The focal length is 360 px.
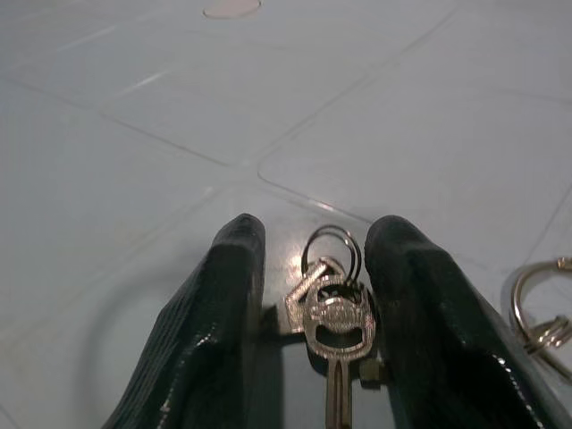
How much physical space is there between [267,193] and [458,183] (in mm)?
70

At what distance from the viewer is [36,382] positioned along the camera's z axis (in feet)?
0.32

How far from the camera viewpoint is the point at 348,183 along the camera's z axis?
0.14 meters

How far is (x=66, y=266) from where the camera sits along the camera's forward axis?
123 mm

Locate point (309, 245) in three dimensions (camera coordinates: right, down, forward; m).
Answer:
(0.008, 0.012, 0.119)

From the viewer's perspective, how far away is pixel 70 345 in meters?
0.10

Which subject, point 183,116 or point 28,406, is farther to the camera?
point 183,116

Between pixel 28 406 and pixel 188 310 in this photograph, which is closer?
pixel 188 310

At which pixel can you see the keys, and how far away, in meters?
(332, 308), 0.102 meters

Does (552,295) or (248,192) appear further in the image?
(248,192)

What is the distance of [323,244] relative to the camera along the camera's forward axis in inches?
4.67

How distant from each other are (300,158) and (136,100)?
0.11 m

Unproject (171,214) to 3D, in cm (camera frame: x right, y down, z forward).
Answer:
(-4.2, 0.2, 13.6)

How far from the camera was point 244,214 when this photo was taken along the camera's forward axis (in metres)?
0.12

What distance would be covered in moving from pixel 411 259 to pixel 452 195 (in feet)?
0.21

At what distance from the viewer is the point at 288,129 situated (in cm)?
16.7

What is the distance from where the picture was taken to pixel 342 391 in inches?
3.43

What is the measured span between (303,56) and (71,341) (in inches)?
7.34
